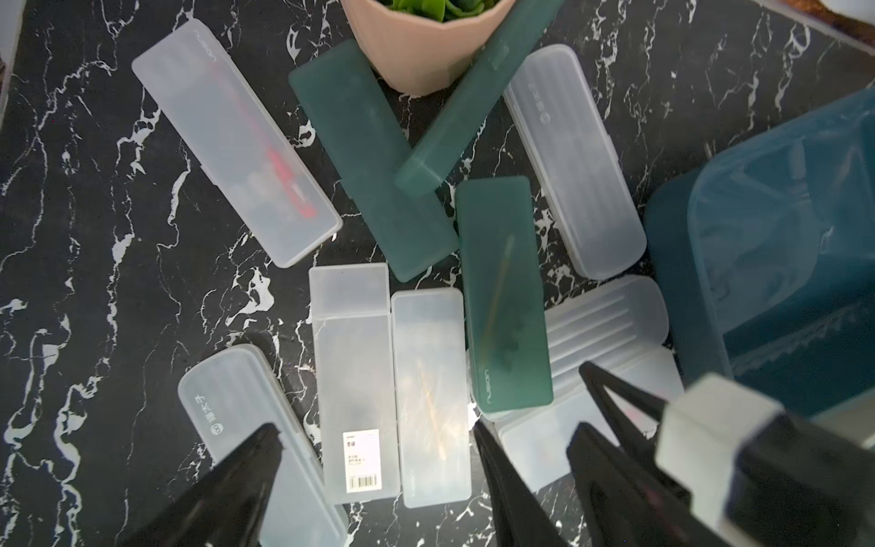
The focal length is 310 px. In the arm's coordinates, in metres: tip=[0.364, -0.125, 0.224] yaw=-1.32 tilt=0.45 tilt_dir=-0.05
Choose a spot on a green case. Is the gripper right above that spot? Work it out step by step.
Green case: at (506, 325)
Where the gripper would land: (399, 314)
Error right in the picture: about 0.084 m
Error up in the picture: about -0.002 m
Picture right, in the arm's axes = (cos(yaw), sin(yaw)) = (cos(-1.32), sin(-1.32)) = (0.248, -0.969)
Picture up, in the arm's axes = (-sin(yaw), cos(yaw)) = (0.969, 0.248)
Move = error right * picture right + error up * picture up = 0.084 * (0.248, -0.969) + (-0.002) * (0.969, 0.248) = (0.019, -0.082) m
Goal = tip + move = (0.364, -0.125) + (0.019, -0.082) = (0.383, -0.207) m
Distance to move = sqrt(0.019^2 + (-0.082)^2) = 0.084 m
Lined up (within 0.02 m)? 0.084 >= 0.02, so no
